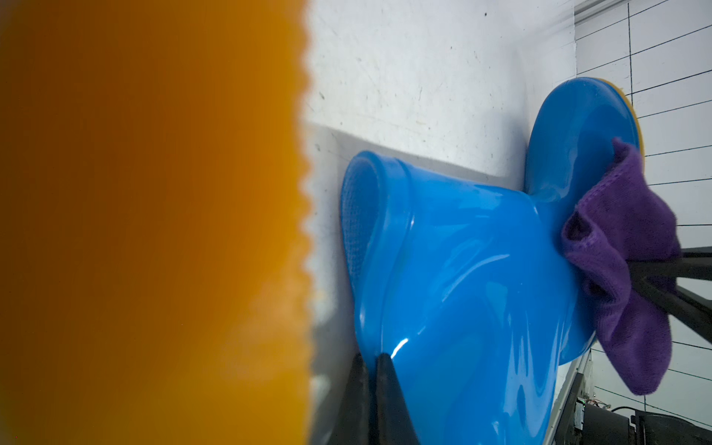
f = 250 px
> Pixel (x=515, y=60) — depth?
~23.8 cm
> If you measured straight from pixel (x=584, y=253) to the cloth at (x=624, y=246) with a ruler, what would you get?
~5.0 cm
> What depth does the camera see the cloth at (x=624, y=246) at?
~18.1 cm
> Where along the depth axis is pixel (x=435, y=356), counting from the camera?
~10.7 cm
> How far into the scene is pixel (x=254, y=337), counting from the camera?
~7.3 cm
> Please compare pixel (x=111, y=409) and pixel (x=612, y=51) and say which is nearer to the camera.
pixel (x=111, y=409)
